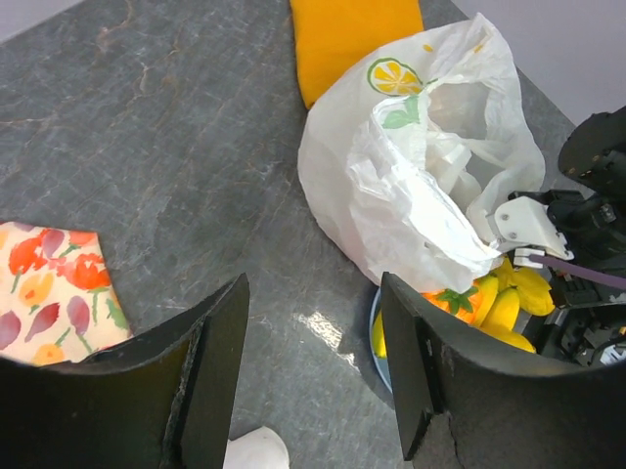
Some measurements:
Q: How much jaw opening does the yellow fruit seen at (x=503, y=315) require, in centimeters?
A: Somewhere near 3 cm.
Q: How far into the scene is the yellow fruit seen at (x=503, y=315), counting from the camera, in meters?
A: Its depth is about 0.44 m.
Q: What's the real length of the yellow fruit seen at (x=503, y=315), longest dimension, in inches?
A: Around 2 in long.
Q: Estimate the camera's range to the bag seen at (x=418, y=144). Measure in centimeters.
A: Close to 32 cm.
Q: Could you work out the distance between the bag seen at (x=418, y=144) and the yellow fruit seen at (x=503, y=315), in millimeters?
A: Best guess: 244 mm.
